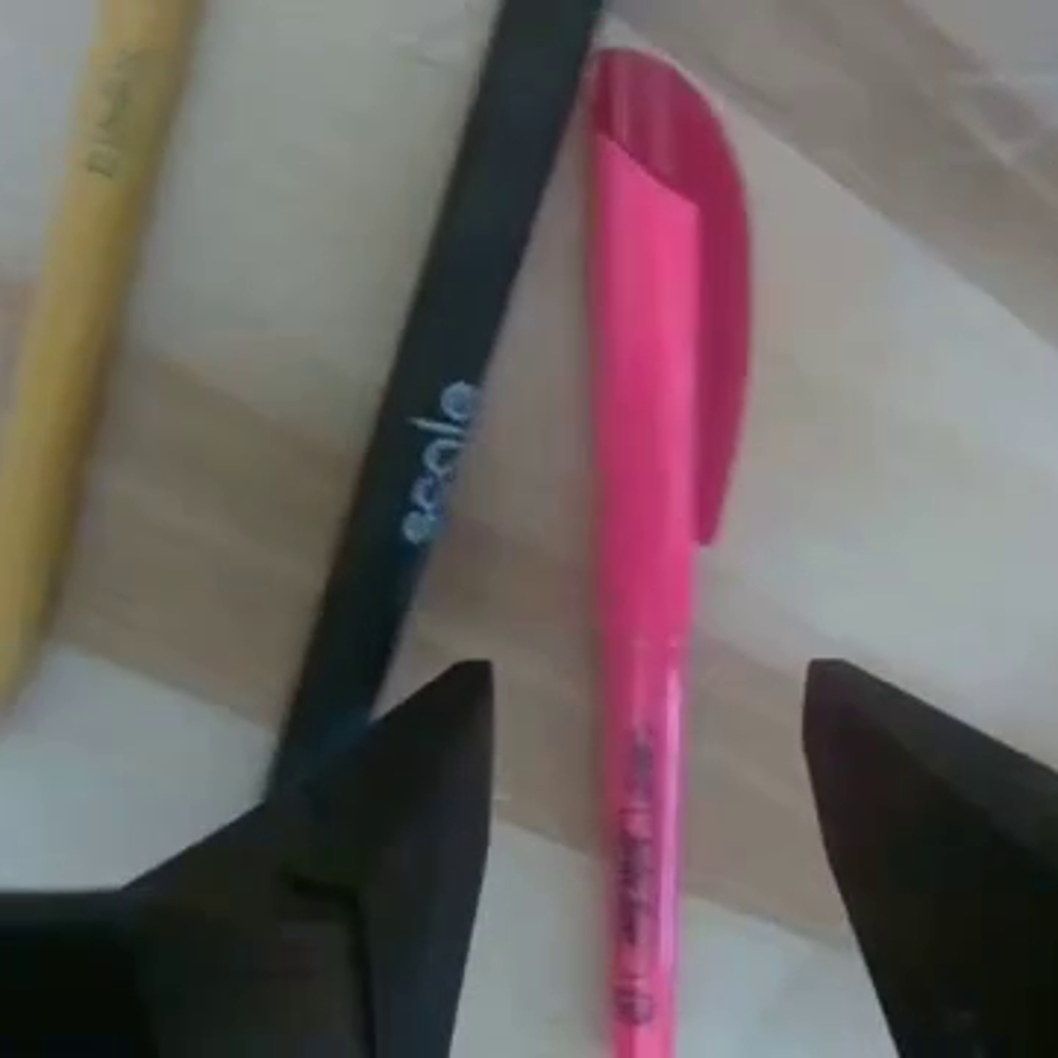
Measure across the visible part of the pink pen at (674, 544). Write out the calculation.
Actual size: about 10.3 cm
Endpoints: (666, 62), (680, 870)
Apparent size = sqrt((680 - 666)^2 + (870 - 62)^2) = 808 px
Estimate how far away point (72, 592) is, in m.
0.107
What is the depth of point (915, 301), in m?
0.115
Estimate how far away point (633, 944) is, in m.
0.131
